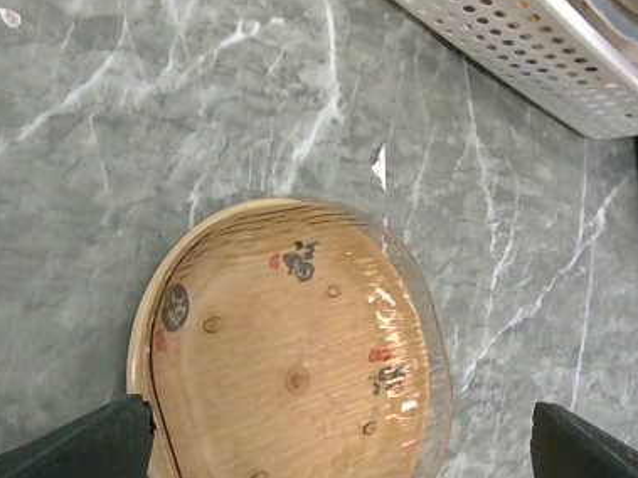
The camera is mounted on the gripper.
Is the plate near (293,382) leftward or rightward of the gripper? left
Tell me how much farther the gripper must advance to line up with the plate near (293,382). 0.085 m
